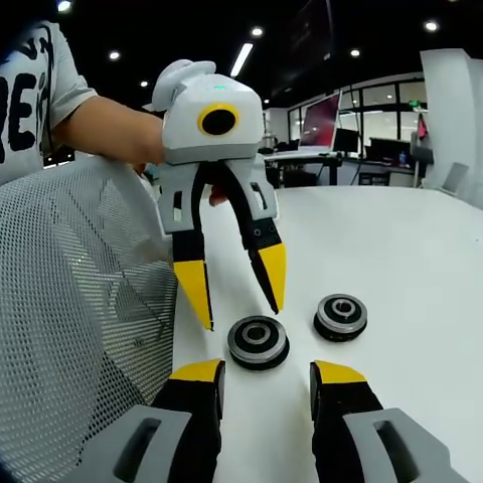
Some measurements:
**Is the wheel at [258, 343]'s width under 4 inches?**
yes

